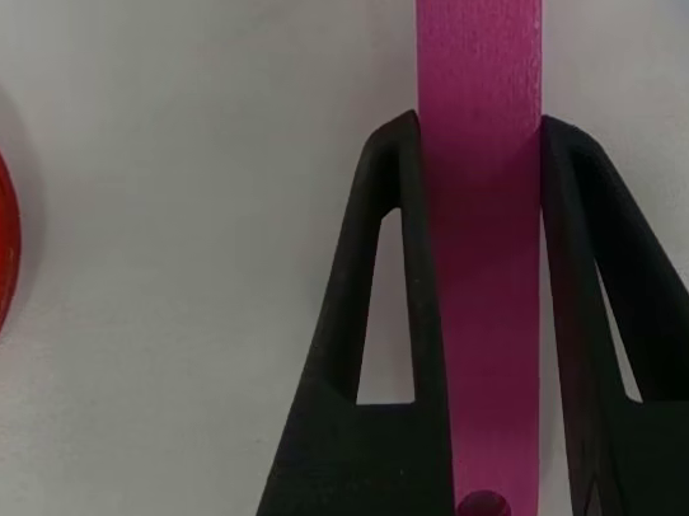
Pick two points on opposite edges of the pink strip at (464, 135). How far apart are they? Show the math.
Real span ~ 1.7 cm
Edge pixels: (422, 135), (539, 135)
Span in the image = 539 - 422 = 117 px
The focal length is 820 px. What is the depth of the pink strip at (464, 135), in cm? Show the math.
Depth = focal length * real span / span in the image = 820 * 1.7 / 117 = 11.9 cm
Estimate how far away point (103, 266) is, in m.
0.135
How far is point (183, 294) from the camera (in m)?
0.136
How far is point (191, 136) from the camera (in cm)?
13.8
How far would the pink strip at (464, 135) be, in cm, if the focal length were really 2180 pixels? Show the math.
Depth = focal length * real span / span in the image = 2180 * 1.7 / 117 = 31.7 cm
